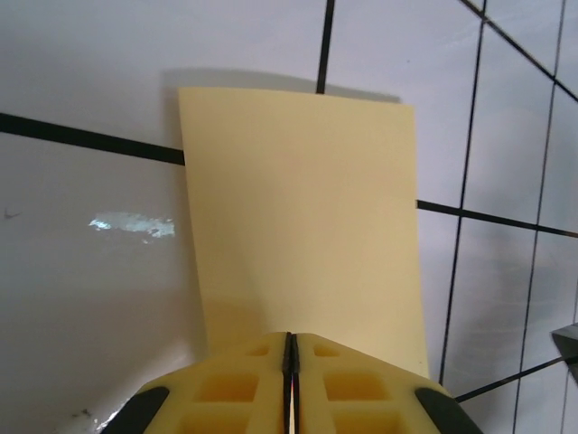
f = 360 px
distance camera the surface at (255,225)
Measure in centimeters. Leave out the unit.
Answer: 9.3
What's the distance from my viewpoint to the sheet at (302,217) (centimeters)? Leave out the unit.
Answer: 9.9
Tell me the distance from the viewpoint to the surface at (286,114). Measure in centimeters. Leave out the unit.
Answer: 10.1
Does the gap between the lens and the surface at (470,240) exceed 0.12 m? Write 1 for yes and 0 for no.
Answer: 1
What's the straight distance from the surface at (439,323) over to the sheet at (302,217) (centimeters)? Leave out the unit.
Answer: 11.5
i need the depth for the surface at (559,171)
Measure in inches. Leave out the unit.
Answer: 10.0
